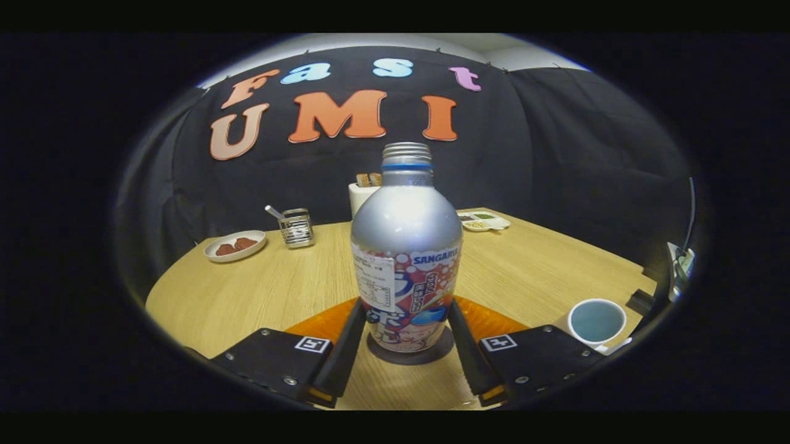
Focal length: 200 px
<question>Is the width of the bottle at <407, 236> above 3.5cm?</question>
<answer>Yes</answer>
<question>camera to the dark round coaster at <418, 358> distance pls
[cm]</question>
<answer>Approximately 15.3cm</answer>
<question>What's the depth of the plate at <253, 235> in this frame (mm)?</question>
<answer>Approximately 492mm</answer>
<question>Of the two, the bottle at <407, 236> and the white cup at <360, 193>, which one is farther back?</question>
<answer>The white cup</answer>
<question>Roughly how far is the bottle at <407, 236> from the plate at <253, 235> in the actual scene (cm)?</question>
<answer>Approximately 59.4cm</answer>
